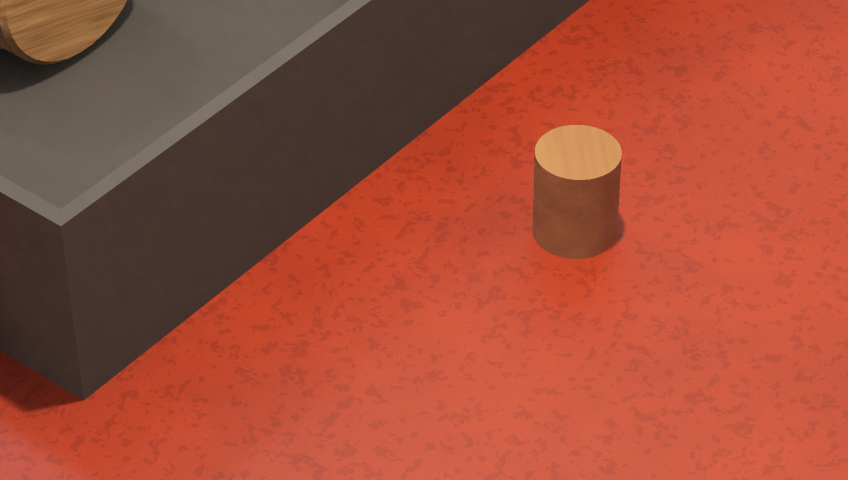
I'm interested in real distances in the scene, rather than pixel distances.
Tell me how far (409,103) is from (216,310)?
112mm

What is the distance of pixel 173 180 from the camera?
81.8cm

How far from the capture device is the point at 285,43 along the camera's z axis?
969mm

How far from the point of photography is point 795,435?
2.679 feet

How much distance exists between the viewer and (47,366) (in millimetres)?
833

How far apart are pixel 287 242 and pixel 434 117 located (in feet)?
0.27

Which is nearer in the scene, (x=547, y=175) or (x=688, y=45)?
(x=547, y=175)

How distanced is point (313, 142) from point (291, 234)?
0.116 feet

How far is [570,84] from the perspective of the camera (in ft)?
3.13

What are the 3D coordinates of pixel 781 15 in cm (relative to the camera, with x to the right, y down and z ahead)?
(13.8, -8.6, 98.5)

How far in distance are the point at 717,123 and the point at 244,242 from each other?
0.613ft

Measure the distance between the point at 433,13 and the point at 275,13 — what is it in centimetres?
10.0

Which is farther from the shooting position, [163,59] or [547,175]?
[163,59]

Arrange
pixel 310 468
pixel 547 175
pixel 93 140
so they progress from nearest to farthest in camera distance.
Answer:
pixel 310 468, pixel 547 175, pixel 93 140

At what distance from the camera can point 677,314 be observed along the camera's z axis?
33.83 inches

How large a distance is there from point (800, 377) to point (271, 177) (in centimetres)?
18.9

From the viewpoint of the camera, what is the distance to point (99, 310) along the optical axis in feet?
2.68

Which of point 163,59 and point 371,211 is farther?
point 163,59

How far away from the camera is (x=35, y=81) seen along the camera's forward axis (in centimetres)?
95.2

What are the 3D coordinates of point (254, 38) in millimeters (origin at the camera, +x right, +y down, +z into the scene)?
(-64, -76, 971)

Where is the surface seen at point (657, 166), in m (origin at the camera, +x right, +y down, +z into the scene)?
(0.084, -0.026, 0.918)

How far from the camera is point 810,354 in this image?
2.770 feet

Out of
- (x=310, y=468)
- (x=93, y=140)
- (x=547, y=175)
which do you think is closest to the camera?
(x=310, y=468)
